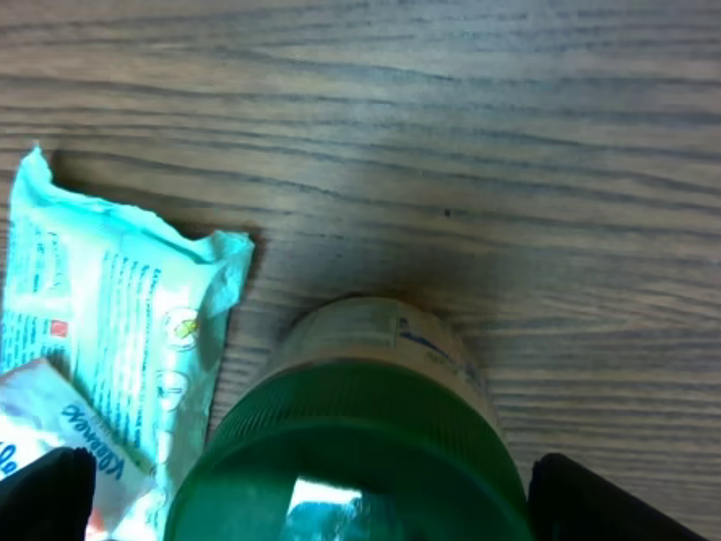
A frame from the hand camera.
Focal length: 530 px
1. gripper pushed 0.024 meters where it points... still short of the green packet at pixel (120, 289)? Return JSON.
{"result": true}
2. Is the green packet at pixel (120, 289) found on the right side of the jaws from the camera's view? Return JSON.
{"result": false}
